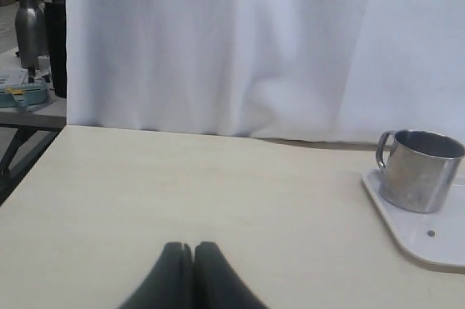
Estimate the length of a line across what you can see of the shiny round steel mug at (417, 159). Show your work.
Physical size ≈ 10.7 cm
Endpoints: (402, 207), (427, 131)
Size in the image = √((427 - 402)² + (207 - 131)²) = 80 px
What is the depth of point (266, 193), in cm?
55.6
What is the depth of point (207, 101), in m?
0.679
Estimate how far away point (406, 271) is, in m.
0.434
